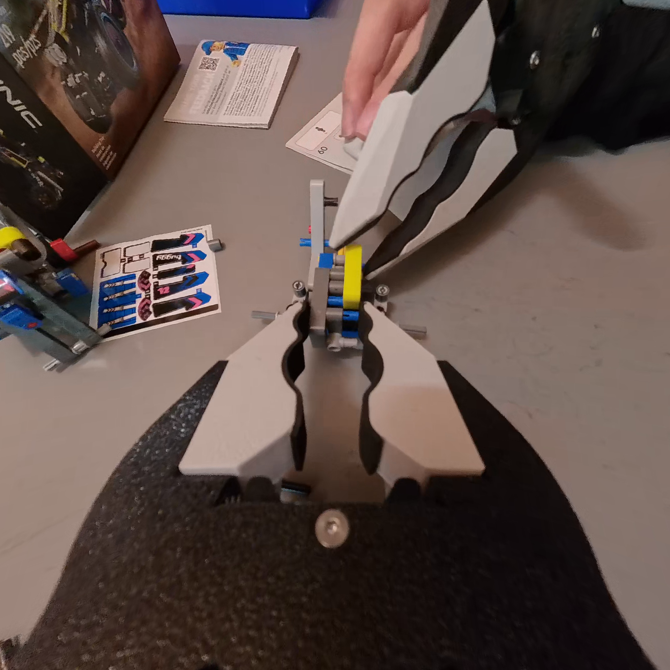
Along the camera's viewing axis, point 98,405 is 16.2 centimetres out.
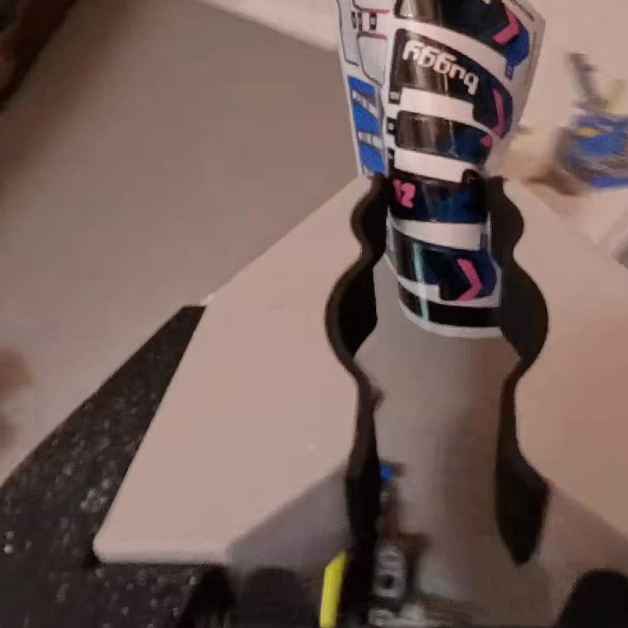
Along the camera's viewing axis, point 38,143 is 28.1 centimetres out.
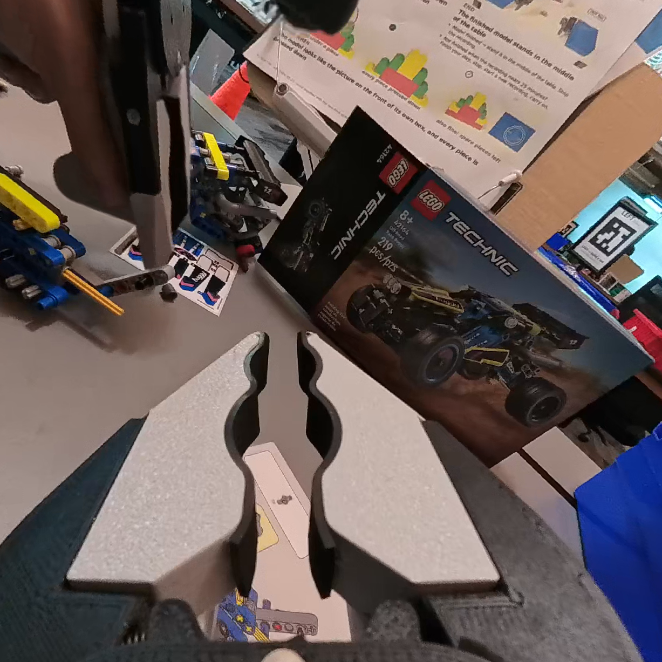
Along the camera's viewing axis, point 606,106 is 42.1 centimetres out.
